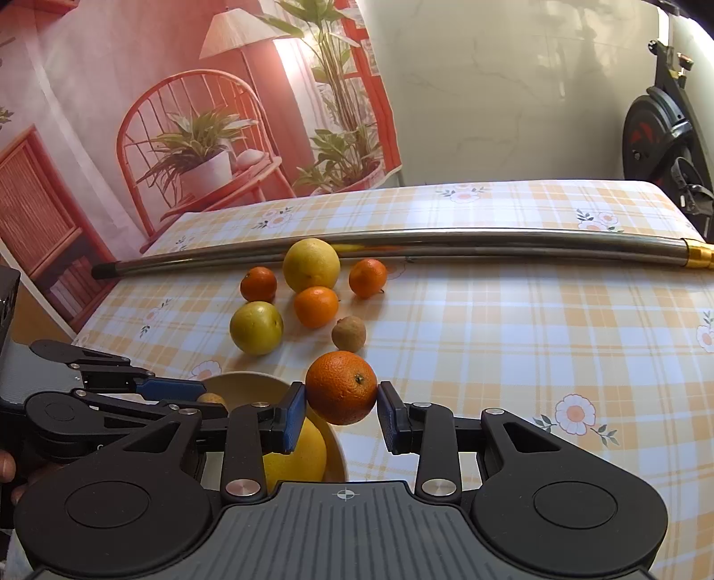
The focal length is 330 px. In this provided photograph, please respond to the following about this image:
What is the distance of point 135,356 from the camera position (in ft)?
1.17

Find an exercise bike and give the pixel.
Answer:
(661, 134)

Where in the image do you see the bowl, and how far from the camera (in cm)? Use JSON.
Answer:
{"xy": [241, 385], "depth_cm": 24.9}

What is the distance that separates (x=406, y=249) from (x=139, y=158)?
26.96 inches

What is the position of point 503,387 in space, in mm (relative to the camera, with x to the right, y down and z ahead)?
(112, 52, 209)

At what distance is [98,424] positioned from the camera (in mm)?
131

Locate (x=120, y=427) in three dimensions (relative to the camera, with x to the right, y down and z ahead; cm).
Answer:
(-11.9, 6.2, 14.3)

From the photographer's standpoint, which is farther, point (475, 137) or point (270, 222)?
point (475, 137)

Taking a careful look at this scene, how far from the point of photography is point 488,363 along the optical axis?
225mm

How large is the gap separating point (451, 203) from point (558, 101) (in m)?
1.10

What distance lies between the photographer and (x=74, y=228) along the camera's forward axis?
1.856ft

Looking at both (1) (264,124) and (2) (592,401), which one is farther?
(1) (264,124)

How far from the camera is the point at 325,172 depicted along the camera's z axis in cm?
100.5

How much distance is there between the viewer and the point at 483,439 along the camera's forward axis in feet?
0.27

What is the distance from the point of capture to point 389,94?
106.0 cm

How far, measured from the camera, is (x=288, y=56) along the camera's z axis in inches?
28.91

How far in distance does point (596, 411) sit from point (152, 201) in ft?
2.91

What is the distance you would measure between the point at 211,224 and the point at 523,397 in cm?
55.2

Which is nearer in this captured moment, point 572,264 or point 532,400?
point 532,400
